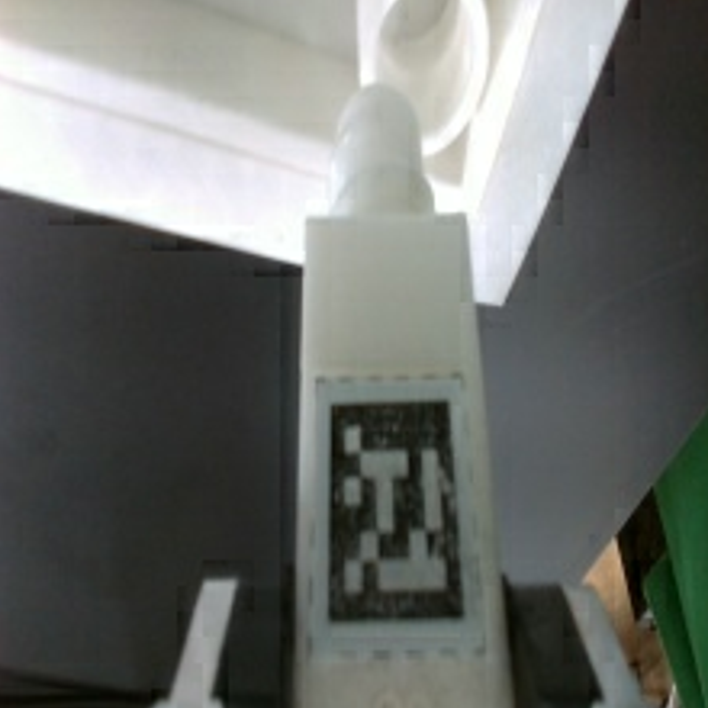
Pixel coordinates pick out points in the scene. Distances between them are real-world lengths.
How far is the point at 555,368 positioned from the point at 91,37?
0.194 metres

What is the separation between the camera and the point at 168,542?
284 millimetres

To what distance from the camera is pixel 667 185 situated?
0.187 metres

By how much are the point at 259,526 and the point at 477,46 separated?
0.201 meters

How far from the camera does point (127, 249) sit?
190 millimetres

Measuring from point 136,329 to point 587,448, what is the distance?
0.718 ft

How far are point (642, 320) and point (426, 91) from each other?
0.135m

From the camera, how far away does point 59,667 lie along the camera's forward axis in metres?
0.351

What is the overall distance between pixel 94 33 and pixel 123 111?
15 mm

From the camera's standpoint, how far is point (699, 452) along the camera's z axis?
0.402m

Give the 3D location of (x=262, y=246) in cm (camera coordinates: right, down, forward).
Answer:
(-2.8, -1.8, 15.4)

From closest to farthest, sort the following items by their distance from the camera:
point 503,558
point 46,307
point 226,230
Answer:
point 226,230, point 46,307, point 503,558

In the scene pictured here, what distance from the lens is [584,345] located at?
22.5cm

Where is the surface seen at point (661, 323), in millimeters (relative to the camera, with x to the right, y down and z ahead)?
(135, -8, 222)

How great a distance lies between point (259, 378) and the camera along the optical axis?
226mm

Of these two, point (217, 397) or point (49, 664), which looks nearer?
point (217, 397)

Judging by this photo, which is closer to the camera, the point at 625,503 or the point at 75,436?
the point at 75,436

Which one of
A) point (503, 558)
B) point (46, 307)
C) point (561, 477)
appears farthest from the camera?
point (503, 558)

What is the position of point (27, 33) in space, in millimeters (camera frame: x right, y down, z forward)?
(-83, -46, 130)

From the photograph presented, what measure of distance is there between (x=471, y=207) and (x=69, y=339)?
6.45 inches

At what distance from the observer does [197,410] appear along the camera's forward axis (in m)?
0.234

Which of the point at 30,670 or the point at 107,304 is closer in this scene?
the point at 107,304

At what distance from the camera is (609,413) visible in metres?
0.250
